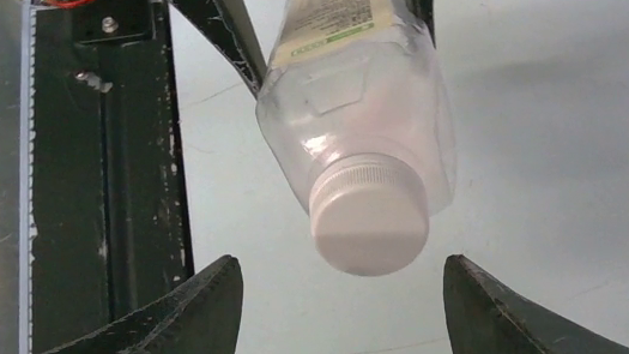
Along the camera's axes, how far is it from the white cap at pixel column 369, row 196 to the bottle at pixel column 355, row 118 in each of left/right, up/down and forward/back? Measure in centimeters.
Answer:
left by 0.4 cm, up by 2.8 cm, forward by 1.9 cm
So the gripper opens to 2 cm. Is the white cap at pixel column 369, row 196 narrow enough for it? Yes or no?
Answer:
no
